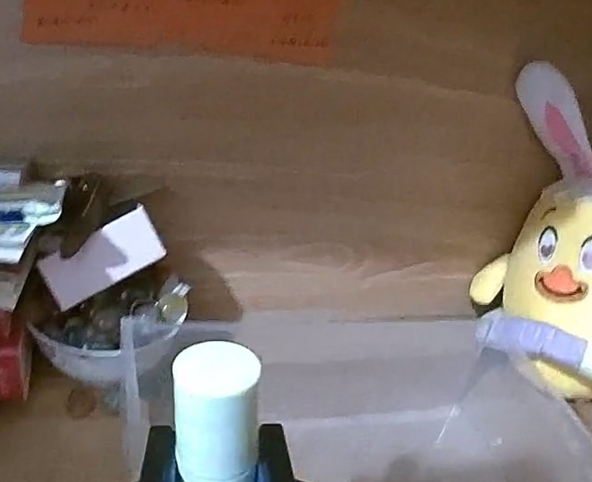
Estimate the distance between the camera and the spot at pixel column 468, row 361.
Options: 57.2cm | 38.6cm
38.6cm
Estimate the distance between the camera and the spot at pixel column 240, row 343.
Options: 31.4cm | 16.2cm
31.4cm
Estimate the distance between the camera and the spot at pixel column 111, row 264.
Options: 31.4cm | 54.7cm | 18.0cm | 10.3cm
31.4cm
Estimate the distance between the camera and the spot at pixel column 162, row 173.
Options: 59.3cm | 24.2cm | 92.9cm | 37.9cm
37.9cm
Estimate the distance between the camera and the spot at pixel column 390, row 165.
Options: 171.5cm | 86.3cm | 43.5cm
43.5cm
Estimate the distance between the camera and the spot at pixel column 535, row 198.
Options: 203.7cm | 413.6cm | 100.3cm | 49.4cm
49.4cm
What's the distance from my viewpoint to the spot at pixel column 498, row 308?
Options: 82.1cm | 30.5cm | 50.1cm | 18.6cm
50.1cm
